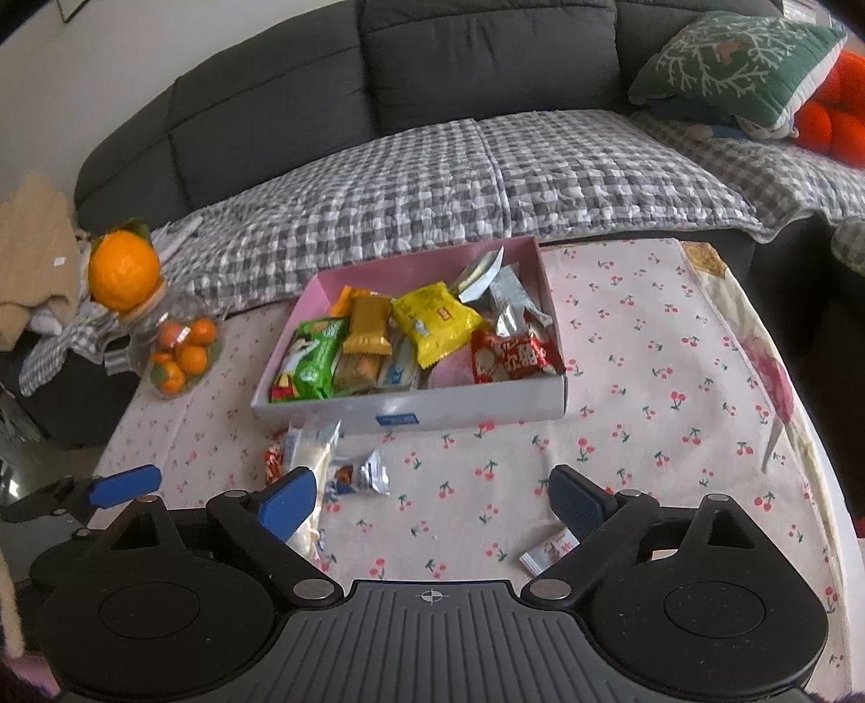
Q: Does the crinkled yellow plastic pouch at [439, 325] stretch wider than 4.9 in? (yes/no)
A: No.
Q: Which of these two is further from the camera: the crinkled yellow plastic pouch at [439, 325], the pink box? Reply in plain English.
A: Of the pair the crinkled yellow plastic pouch at [439, 325] and the pink box, the one farther out is the crinkled yellow plastic pouch.
